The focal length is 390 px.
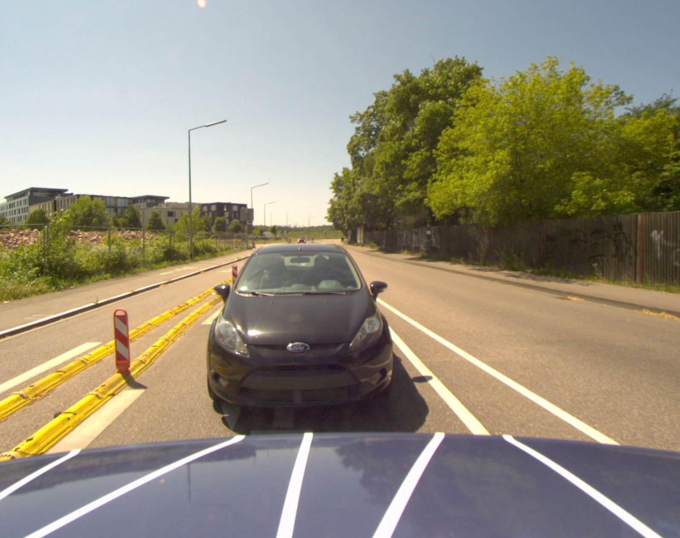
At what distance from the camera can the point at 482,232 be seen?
19.8 m

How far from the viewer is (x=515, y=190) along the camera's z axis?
1513 centimetres

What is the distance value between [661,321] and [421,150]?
57.4 feet

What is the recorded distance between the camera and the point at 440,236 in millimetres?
24591

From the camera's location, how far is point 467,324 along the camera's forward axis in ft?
25.1

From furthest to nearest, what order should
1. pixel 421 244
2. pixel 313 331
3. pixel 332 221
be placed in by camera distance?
pixel 332 221
pixel 421 244
pixel 313 331

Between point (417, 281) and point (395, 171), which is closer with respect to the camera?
point (417, 281)

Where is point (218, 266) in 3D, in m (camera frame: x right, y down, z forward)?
(-6.91, -0.14, 21.37)

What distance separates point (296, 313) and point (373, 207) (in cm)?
3313

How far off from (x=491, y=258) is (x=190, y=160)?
18.1 metres

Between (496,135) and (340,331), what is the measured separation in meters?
13.9

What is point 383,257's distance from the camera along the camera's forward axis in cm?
2819

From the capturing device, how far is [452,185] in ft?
51.0

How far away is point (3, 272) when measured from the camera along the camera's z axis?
38.3 ft

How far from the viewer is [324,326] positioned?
11.5ft

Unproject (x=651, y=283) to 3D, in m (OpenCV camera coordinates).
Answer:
(8.38, 0.34, 11.37)

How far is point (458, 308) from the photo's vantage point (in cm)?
937

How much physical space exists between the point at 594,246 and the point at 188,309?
41.1 feet

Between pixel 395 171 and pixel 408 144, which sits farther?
pixel 395 171

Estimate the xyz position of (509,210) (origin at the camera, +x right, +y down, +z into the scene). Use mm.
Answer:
(6385, -2282, 15325)

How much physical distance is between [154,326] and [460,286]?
9.89 m

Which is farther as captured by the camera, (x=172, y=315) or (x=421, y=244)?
(x=421, y=244)

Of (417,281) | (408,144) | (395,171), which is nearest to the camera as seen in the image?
(417,281)
